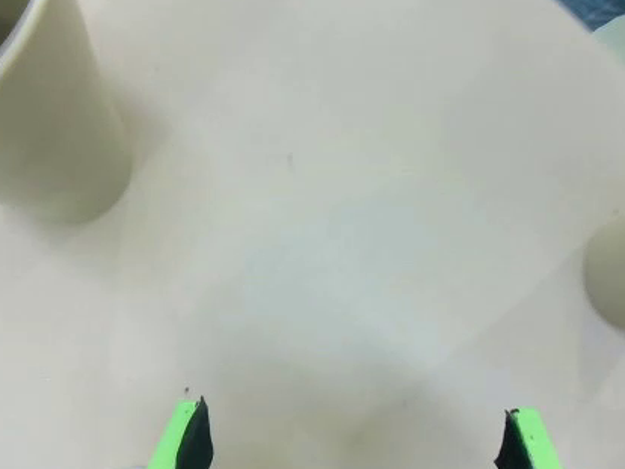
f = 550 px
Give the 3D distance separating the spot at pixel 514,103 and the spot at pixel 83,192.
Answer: 238 mm
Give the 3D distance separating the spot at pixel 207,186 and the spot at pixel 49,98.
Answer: 137 mm
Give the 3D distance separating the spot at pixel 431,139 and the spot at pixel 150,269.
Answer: 164 mm
